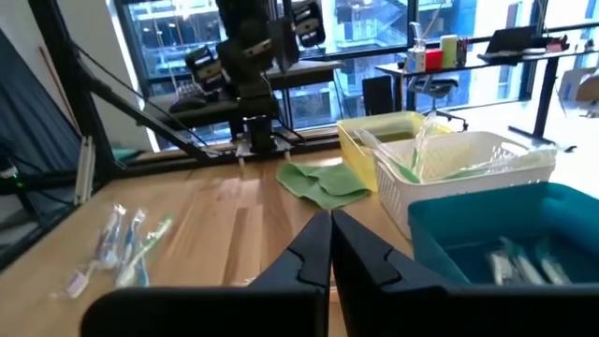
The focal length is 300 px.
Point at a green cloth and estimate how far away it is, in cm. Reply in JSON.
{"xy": [328, 183], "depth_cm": 53.3}
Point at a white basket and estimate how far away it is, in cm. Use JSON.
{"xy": [456, 150], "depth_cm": 47.7}
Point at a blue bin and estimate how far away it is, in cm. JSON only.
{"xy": [527, 213], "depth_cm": 35.0}
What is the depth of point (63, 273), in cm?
39.3
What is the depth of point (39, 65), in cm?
270.1
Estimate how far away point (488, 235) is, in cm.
35.6
